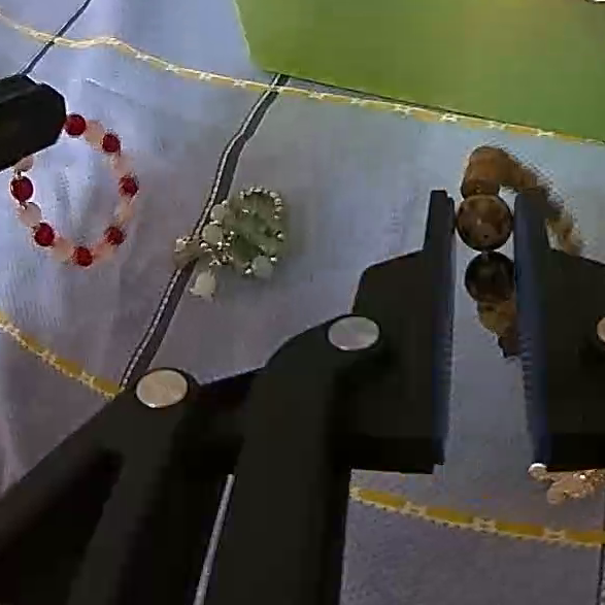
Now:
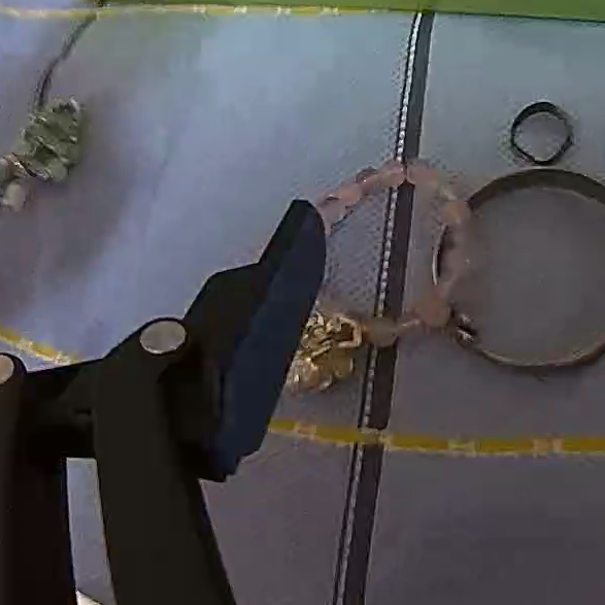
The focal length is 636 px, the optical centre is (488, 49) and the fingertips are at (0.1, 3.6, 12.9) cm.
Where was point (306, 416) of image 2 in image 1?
[555, 521]
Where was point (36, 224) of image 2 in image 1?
[232, 319]
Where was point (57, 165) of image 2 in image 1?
[261, 261]
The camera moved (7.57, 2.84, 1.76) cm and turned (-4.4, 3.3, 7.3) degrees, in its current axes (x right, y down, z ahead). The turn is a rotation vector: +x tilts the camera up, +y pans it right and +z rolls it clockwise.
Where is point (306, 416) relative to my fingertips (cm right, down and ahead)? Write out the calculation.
Same point in image 1: (555, 521)
Lens distortion: too large to triangulate
Depth ~ 14.1 cm
Right of the camera ~ -4.7 cm
Down from the camera ~ 9.6 cm
Offset = (right, down, depth) - fingertips = (-4.7, 9.6, 14.1) - (0.1, 3.6, 12.9) = (-4.8, 6.0, 1.2) cm
Would the fingertips close on that exact spot? no
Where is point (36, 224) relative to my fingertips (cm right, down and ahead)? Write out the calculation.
Same point in image 1: (232, 319)
Lens distortion: too large to triangulate
Depth ~ 18.3 cm
Right of the camera ~ -16.5 cm
Down from the camera ~ 6.4 cm
Offset = (right, down, depth) - fingertips = (-16.5, 6.4, 18.3) - (0.1, 3.6, 12.9) = (-16.6, 2.8, 5.4) cm
Would the fingertips close on that exact spot? no
